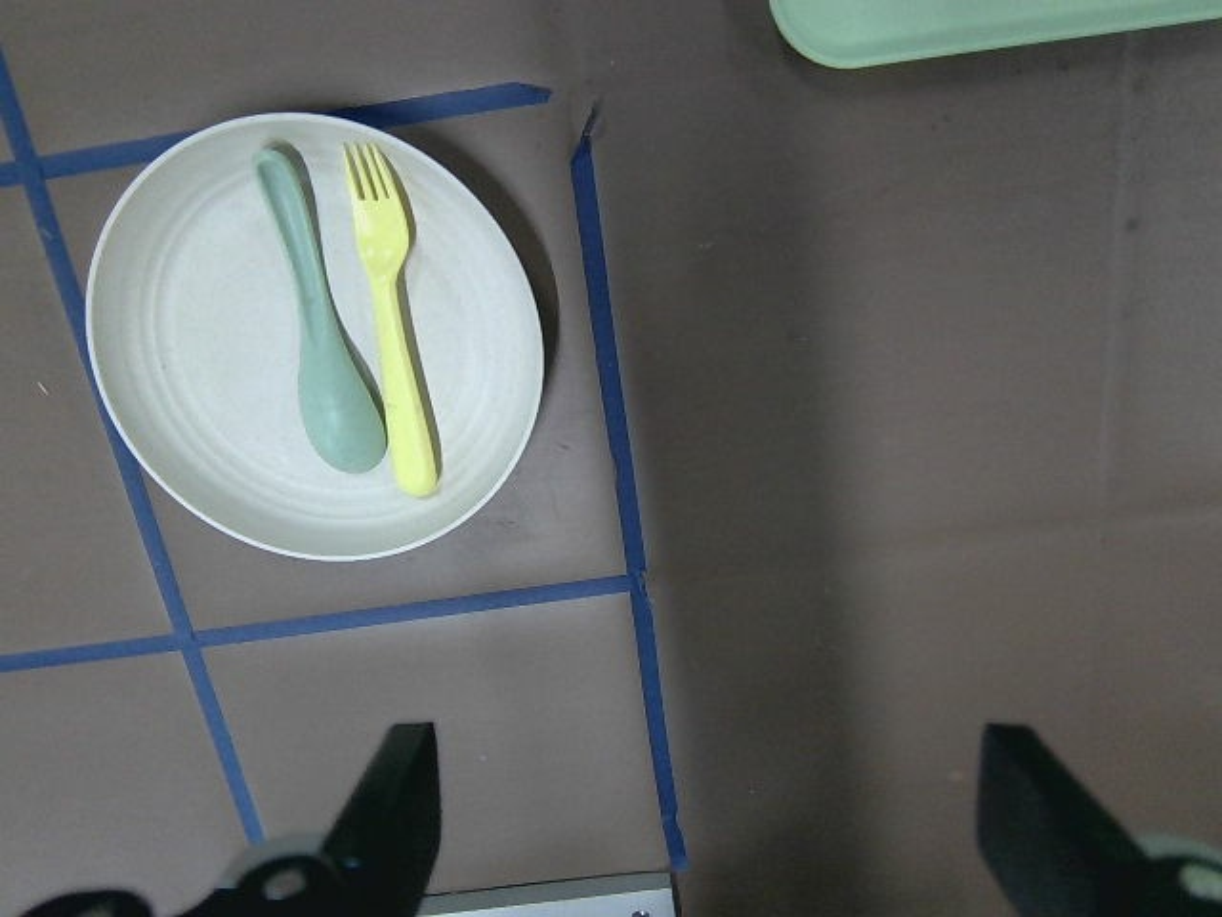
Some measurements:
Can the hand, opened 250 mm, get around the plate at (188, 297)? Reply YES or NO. YES
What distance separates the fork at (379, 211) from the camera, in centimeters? ~38.9 cm
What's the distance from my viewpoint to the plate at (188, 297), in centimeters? ~41.2 cm
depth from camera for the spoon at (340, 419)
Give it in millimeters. ~423 mm
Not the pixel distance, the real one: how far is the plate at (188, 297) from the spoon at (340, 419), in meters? ~0.088 m
